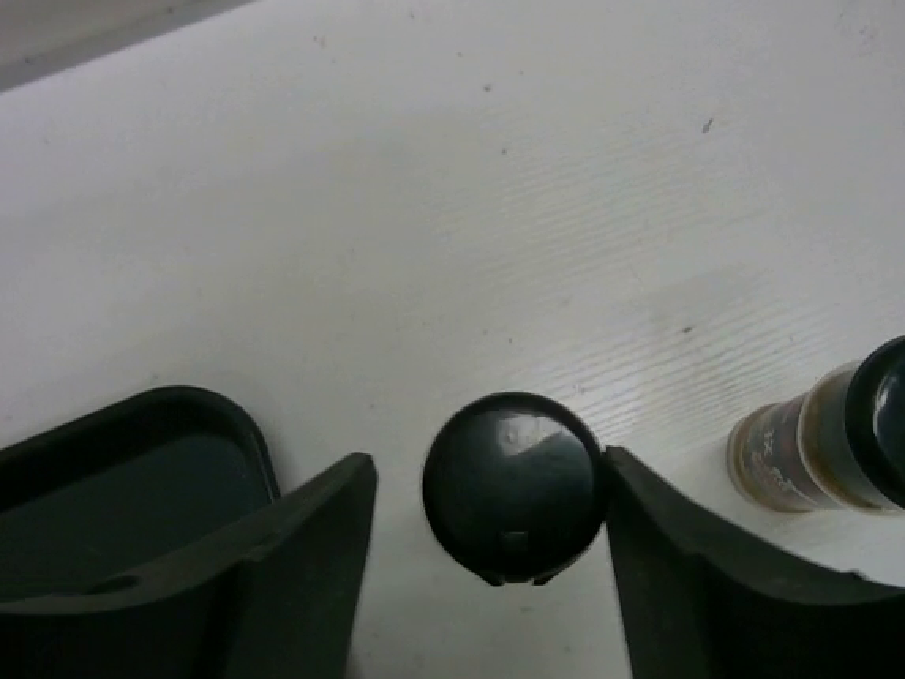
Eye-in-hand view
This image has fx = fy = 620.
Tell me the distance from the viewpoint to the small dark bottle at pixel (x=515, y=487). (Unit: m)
About 0.131 m from the camera.
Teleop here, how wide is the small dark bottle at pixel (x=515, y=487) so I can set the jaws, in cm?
roughly 4.0 cm
